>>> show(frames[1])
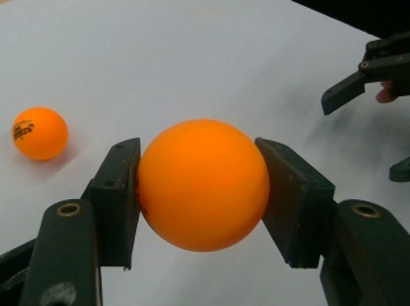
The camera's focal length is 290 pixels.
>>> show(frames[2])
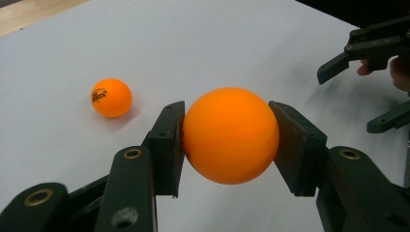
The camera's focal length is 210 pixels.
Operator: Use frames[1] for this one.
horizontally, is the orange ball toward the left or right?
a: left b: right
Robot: a: left
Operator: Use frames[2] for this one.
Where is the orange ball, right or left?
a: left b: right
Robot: a: left
